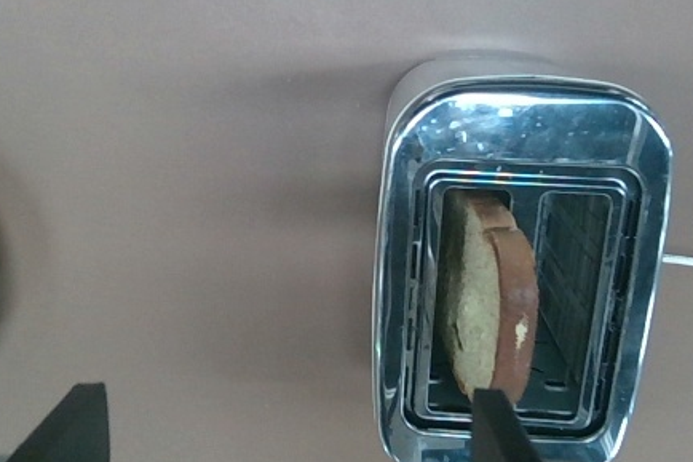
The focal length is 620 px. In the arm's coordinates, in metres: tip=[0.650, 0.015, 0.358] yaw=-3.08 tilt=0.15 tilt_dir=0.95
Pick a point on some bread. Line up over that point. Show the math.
Bread: pixel (487, 294)
Going straight down, the gripper lands at: (361, 148)
Error right in the image ≈ 0.073 m
Error up in the image ≈ -0.034 m
Image right, in the arm's axes = (cos(yaw), sin(yaw)) = (cos(-3.08), sin(-3.08)) = (-0.998, -0.062)
Image up, in the arm's axes = (-sin(yaw), cos(yaw)) = (0.062, -0.998)
Move = error right * image right + error up * image up = 0.073 * (-0.998, -0.062) + (-0.034) * (0.062, -0.998) = (-0.075, 0.029) m
New position = tip + move = (0.650, 0.015) + (-0.075, 0.029) = (0.575, 0.044) m
Distance to move = sqrt((-0.075)^2 + 0.029^2) = 0.080 m
Lined up before the move (within 0.02 m)? 0.080 >= 0.02, so no
